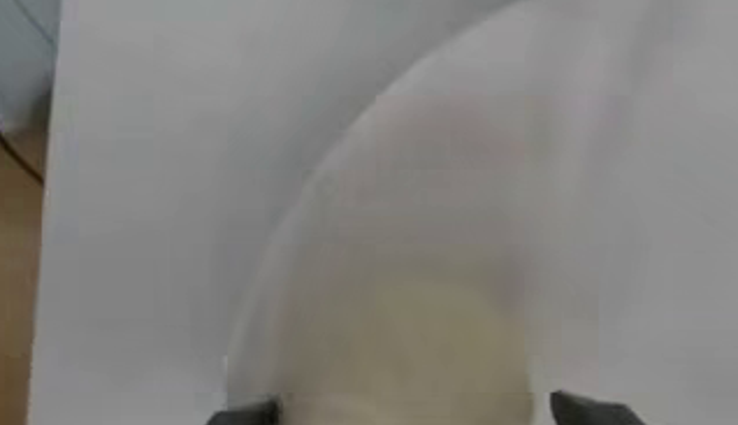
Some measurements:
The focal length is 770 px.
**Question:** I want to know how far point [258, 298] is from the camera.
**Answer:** 0.226 metres

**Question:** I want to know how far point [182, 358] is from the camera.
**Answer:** 0.247 metres

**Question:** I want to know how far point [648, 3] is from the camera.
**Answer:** 0.232 metres

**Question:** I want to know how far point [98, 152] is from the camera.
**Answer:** 0.246 metres

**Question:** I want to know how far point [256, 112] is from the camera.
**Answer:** 0.248 metres

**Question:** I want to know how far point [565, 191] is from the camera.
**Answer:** 0.245 metres

